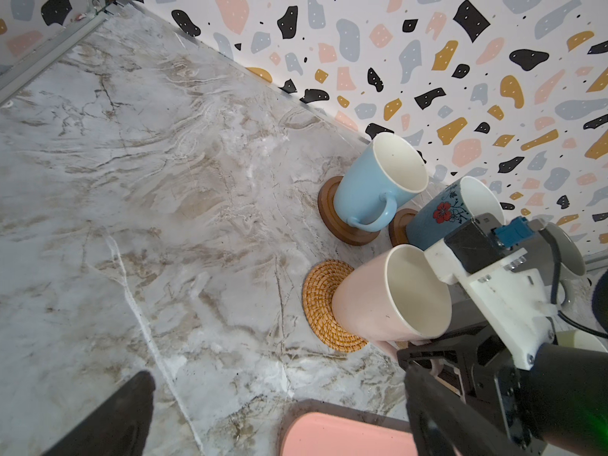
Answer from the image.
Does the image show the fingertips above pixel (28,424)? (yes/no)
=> Yes.
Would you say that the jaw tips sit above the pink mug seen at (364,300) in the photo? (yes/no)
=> No.
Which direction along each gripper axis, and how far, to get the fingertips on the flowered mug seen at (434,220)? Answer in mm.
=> Right by 219 mm, down by 54 mm and forward by 265 mm.
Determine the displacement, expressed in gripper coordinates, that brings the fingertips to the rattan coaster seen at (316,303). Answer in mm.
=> Right by 45 mm, down by 116 mm and forward by 176 mm.
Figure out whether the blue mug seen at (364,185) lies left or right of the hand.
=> Right.
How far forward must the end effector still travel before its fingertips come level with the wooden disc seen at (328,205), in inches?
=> About 11 in.
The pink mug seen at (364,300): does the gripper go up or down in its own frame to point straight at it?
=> Down.
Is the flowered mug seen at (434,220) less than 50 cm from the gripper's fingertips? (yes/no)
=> Yes.
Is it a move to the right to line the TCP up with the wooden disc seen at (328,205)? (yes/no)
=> Yes.
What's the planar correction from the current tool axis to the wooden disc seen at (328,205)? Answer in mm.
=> Right by 74 mm and down by 42 mm.
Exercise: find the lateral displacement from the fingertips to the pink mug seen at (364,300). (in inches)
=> Right by 3 in.
